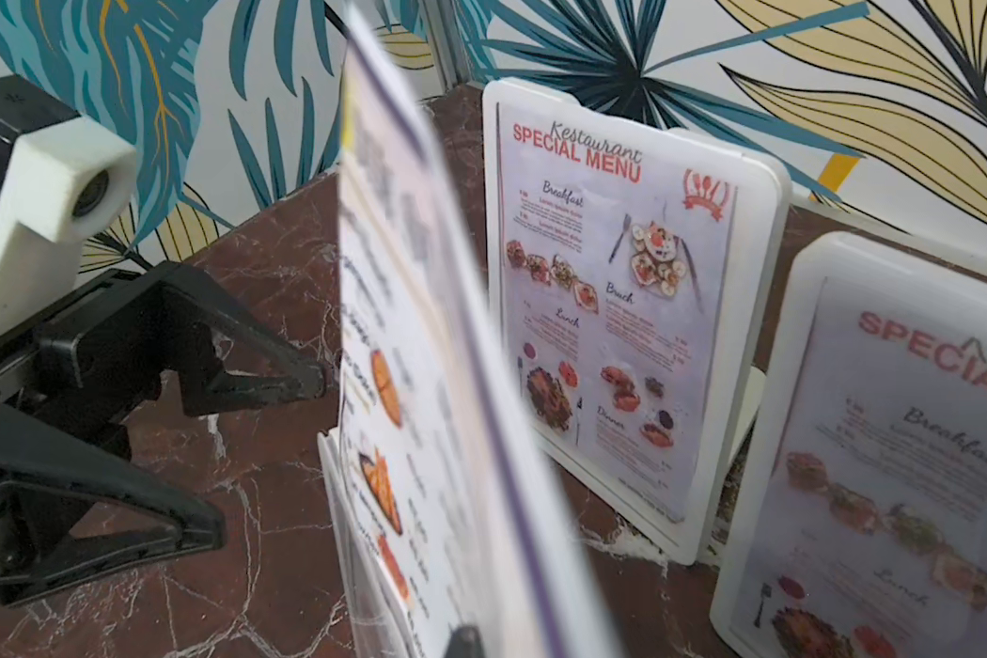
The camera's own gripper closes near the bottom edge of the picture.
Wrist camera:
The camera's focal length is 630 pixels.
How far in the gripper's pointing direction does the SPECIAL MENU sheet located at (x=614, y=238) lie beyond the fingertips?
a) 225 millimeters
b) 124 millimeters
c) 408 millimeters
a
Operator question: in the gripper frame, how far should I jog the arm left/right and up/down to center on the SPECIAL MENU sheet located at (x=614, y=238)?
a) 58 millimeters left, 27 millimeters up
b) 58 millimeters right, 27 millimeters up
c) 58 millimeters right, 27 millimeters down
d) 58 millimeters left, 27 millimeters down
c
